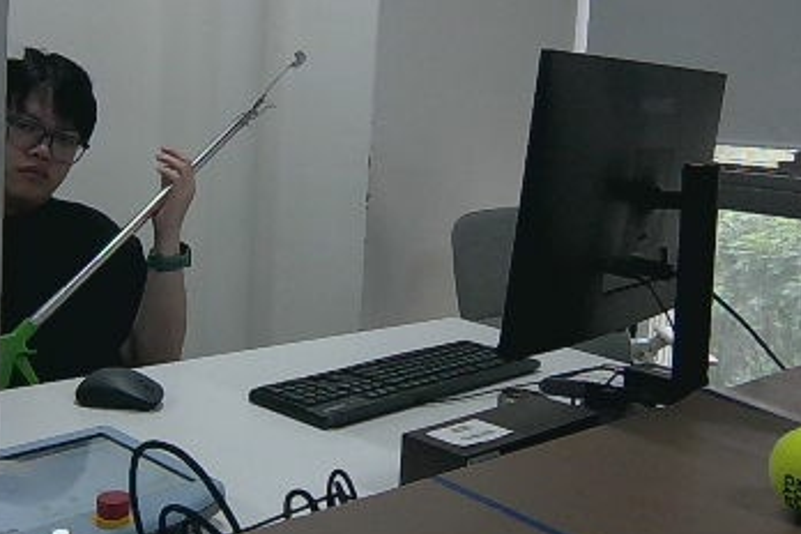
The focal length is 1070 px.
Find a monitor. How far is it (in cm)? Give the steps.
Position in the image: (615, 222)
Endpoints: (606, 333), (645, 62)
Size in pixels = √((645 − 606)² + (333 − 62)²) = 274 px
Physical size ≈ 31.9 cm
Depth = focal length × physical size ÷ size in pixels = 1070 × 31.9 ÷ 274 = 124.6 cm
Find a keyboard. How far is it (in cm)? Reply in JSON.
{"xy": [364, 390], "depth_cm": 135.3}
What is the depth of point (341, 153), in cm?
256.9
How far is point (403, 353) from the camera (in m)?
1.548
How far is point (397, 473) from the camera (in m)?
1.123
